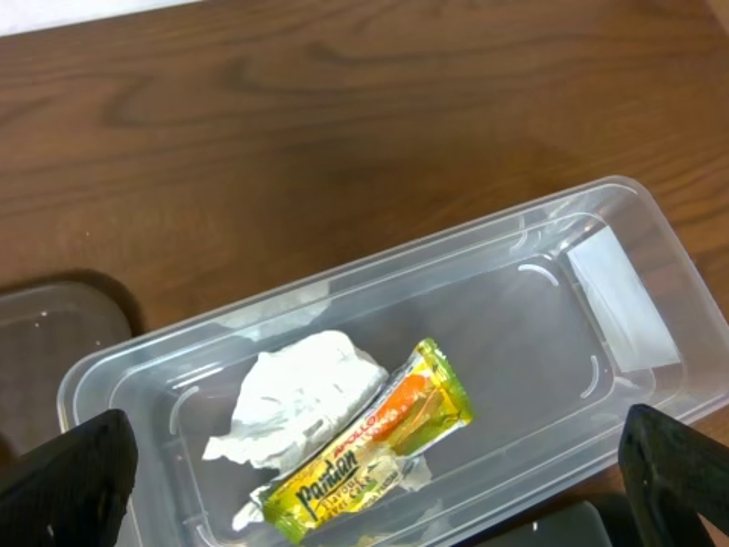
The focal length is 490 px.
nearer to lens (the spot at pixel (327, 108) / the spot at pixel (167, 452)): The spot at pixel (167, 452)
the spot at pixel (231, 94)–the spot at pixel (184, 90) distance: 1.4 in
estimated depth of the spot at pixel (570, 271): 13.8 in
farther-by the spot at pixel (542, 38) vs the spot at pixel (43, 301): 4.2 in
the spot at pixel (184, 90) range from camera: 14.9 in
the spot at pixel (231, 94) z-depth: 15.0 in
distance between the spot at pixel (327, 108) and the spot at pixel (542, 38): 8.0 in
